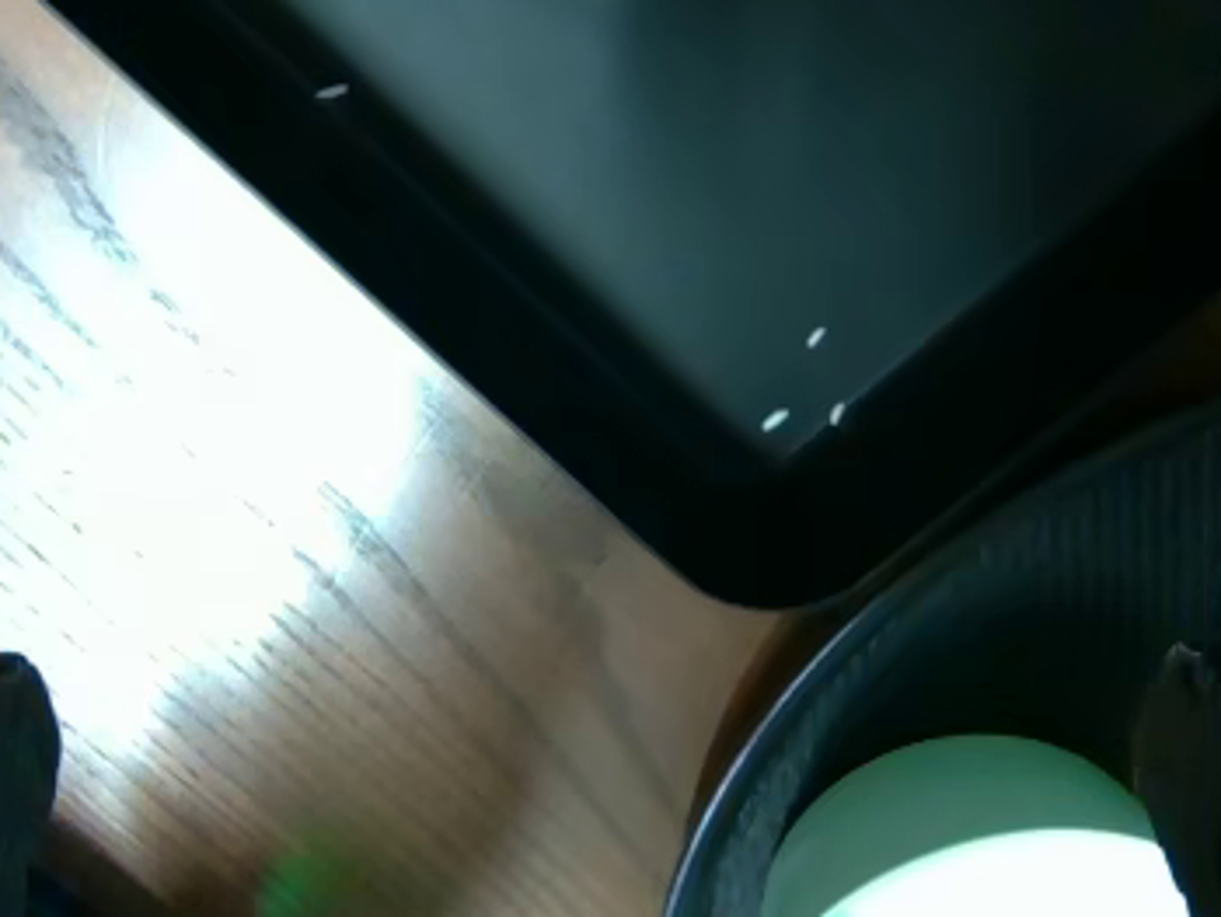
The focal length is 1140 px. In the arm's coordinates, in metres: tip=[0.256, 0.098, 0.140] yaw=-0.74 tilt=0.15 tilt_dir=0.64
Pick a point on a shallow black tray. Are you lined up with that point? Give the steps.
Shallow black tray: at (772, 514)
Going straight down, the gripper lands at: (574, 248)
Gap right in the picture ≈ 0.043 m
Gap up in the picture ≈ -0.058 m
Picture right, in the arm's axes = (cos(yaw), sin(yaw)) = (cos(-0.74), sin(-0.74)) = (0.738, -0.674)
Picture up, in the arm's axes = (-sin(yaw), cos(yaw)) = (0.674, 0.738)
Move = gap right * picture right + gap up * picture up = 0.043 * (0.738, -0.674) + (-0.058) * (0.674, 0.738) = (-0.007, -0.072) m
Goal = tip + move = (0.256, 0.098) + (-0.007, -0.072) = (0.249, 0.026) m
Length of the move = sqrt((-0.007)^2 + (-0.072)^2) = 0.072 m
Lined up (within 0.02 m)? 0.072 >= 0.02, so no
